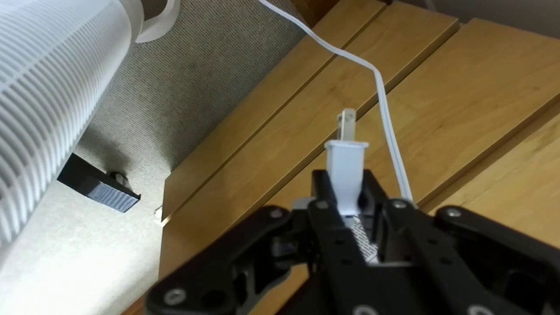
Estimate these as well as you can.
distance the white plug @ (345, 164) to pixel (100, 233) = 52 inches.
the white plug @ (345, 164) z-depth = 6 inches.
pixel (484, 142) vs pixel (153, 195) nearer camera = Pixel (484, 142).
deeper of pixel (151, 48) and pixel (39, 245) = Pixel (39, 245).
more distant: pixel (501, 130) or pixel (100, 233) = Pixel (100, 233).
pixel (360, 261) depth = 3 inches.
measured distance pixel (39, 245) to pixel (153, 195) = 18 inches.
